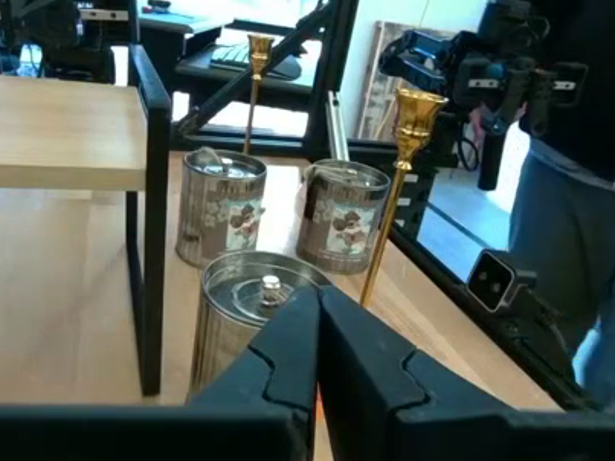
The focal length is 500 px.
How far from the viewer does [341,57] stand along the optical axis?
0.75 metres

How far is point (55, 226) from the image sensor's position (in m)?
0.46

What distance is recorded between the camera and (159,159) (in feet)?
0.77

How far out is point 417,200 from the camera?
91.4 centimetres

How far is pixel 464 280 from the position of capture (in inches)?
20.49

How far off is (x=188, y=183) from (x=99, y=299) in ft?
0.42

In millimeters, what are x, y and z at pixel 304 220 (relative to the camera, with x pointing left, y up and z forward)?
(4, 10, 490)

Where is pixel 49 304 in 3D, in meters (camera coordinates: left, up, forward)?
(0.194, -0.056, 0.356)

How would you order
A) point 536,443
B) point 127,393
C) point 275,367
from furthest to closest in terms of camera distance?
point 127,393 → point 275,367 → point 536,443

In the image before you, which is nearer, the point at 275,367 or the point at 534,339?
the point at 275,367

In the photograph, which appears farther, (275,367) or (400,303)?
(400,303)

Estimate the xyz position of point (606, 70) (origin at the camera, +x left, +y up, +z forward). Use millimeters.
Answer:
(-327, 175, 564)

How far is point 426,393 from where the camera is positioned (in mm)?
63

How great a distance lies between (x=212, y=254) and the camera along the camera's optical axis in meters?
0.45

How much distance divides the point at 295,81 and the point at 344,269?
0.69 m

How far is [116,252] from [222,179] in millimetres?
120

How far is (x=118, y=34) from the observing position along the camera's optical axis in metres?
0.49

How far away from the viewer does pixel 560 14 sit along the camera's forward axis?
0.59 metres

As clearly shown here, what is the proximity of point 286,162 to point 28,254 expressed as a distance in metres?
0.44

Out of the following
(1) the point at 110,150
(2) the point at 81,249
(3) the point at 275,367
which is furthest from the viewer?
(2) the point at 81,249

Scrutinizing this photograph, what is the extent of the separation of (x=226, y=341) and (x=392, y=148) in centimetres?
69.8

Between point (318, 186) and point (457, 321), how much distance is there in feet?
0.57

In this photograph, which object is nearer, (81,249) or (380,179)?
(81,249)
